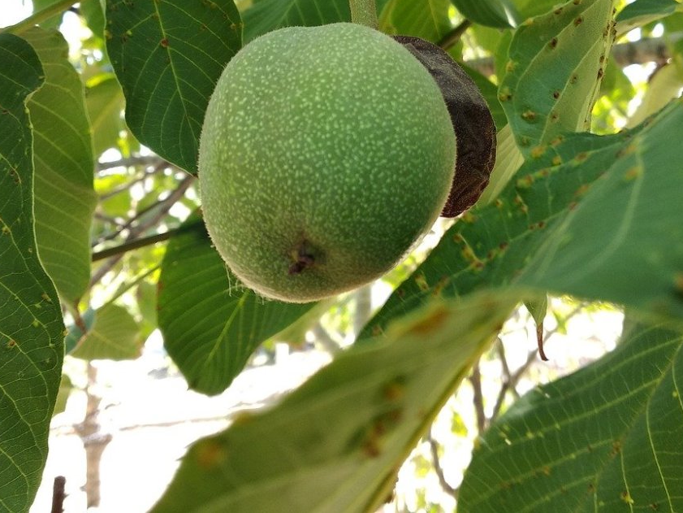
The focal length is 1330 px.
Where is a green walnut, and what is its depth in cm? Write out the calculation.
Pixel: (323, 159)
Edge pixels: (266, 295), (373, 31)
Apparent span = √((373 − 266)² + (295 − 31)²) = 285 px
Physical span ≈ 4.6 cm
Distance from the camera = focal length × physical span ÷ apparent span = 1330 × 4.6 ÷ 285 = 21.5 cm
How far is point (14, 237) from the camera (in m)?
0.26
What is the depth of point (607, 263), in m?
0.17
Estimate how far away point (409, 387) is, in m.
0.17
